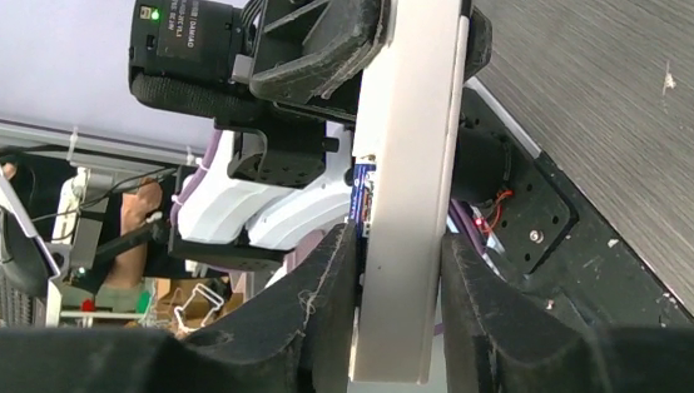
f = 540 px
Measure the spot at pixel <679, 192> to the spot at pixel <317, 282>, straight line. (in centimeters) 30.7 centimeters.
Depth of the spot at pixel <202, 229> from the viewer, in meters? 0.515 meters.
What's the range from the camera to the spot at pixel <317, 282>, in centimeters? 10.3 centimeters.
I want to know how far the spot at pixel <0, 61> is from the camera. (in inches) 24.6 inches.
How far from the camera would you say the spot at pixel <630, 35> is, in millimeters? 367 millimeters.
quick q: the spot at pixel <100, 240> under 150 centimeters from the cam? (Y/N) Y.
